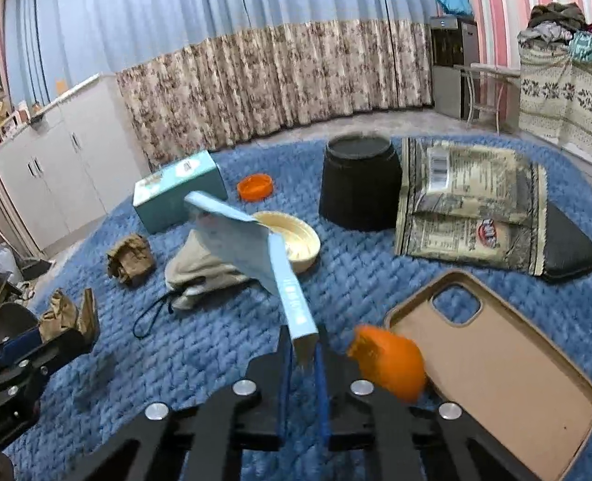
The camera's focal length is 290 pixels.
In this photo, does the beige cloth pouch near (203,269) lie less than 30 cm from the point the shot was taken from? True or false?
true
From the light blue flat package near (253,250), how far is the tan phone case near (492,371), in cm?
14.6 cm
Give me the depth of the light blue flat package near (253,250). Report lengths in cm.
15.2 cm
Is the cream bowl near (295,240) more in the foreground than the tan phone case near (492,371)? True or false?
false
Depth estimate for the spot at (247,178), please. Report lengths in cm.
31.5 cm
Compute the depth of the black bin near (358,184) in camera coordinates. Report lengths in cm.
21.7 cm
